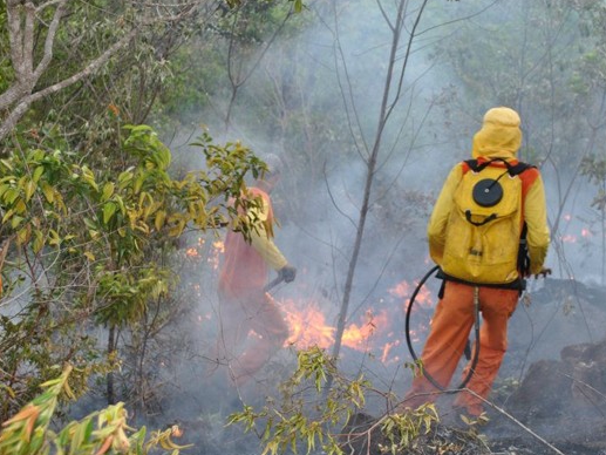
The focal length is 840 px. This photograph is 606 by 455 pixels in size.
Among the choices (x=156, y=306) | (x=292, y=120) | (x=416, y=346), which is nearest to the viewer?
(x=156, y=306)

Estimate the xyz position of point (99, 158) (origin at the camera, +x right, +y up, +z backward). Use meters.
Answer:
(-1.30, 0.44, -5.32)

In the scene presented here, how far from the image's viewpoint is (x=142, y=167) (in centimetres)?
411

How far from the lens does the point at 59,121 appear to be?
5771 mm

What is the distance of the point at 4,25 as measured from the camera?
17.5ft

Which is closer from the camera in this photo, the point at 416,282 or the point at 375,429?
the point at 375,429

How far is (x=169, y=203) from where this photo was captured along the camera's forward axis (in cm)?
460

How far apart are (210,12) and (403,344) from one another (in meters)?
3.76

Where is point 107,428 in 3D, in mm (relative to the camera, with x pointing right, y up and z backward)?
(-436, -448, -1862)

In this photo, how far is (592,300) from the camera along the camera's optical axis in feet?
32.1

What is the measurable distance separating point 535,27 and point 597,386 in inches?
260

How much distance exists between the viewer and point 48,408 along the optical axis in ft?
6.06

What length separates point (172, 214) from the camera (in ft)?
15.1

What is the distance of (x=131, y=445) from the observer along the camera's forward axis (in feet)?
6.66

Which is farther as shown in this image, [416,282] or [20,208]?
[416,282]

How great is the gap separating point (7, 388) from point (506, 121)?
132 inches

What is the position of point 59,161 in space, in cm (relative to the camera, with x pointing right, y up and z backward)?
(-103, 28, -354)

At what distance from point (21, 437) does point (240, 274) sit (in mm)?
5062

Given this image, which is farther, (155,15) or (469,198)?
(155,15)

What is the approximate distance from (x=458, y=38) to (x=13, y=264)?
11.0 metres

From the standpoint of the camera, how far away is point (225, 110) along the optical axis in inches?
398

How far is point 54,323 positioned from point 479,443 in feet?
7.74

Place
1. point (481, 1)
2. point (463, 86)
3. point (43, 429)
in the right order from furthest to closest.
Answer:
point (481, 1) > point (463, 86) > point (43, 429)
